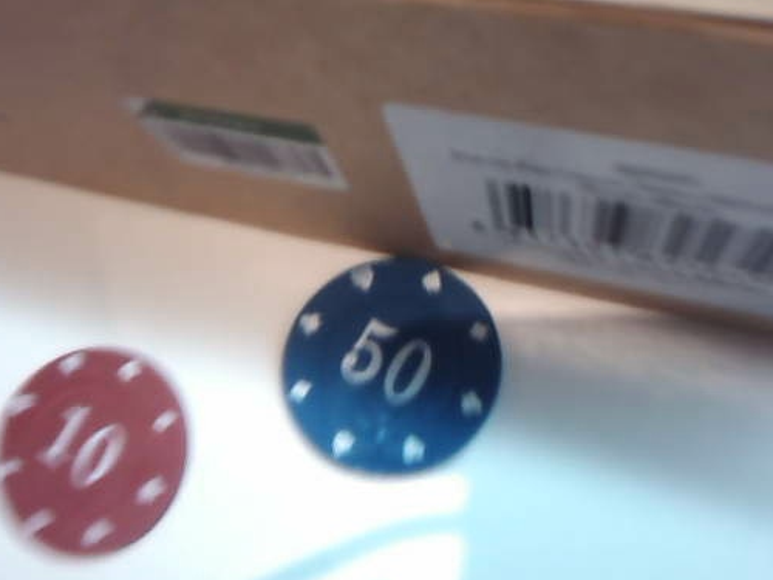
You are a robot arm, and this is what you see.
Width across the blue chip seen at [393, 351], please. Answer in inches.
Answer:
1.5 inches.
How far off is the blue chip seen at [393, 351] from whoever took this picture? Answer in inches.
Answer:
4.7 inches.
